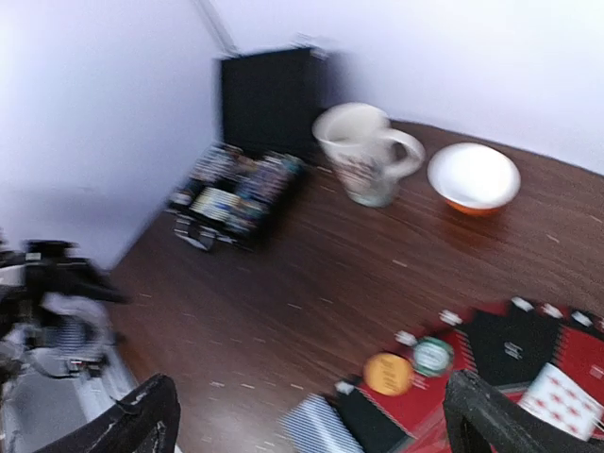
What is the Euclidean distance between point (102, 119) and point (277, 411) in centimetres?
70.8
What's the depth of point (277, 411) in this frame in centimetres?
35.9
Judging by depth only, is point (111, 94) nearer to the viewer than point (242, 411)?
no
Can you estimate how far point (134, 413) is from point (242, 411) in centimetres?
36.8
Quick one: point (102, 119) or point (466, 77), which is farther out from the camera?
point (102, 119)
